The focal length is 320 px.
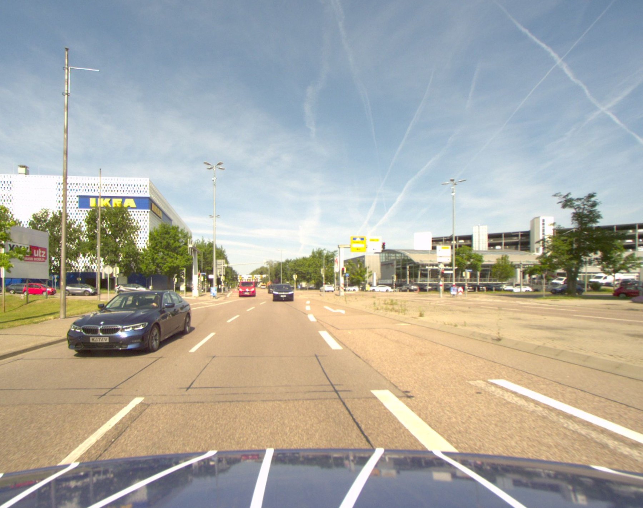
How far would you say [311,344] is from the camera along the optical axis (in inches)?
338

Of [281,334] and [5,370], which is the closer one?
[5,370]

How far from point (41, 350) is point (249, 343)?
5278 mm

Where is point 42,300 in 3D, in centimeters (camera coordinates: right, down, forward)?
(-2421, 391, 2451)

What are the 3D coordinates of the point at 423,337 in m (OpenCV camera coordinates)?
(2.89, 2.48, 9.90)

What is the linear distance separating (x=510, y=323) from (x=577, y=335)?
2518 millimetres

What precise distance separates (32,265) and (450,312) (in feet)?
102

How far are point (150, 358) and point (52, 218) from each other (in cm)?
7826

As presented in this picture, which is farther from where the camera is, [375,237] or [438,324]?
[375,237]

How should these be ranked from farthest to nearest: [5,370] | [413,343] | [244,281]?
1. [244,281]
2. [413,343]
3. [5,370]

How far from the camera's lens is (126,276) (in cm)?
7073

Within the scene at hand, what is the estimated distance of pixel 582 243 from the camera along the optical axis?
4080 cm

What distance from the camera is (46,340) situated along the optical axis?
8124mm

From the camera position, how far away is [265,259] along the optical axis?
2435 inches

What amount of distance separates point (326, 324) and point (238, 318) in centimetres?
472

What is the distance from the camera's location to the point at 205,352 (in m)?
7.47

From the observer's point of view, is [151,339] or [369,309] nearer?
[151,339]

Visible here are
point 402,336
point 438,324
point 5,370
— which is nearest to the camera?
point 5,370

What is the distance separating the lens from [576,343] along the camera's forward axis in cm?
821

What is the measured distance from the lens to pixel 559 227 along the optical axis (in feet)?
138

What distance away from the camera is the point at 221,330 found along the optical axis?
1111 cm

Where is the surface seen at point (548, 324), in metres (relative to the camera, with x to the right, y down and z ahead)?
(7.42, 2.44, 12.05)

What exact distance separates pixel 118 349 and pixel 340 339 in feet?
19.4
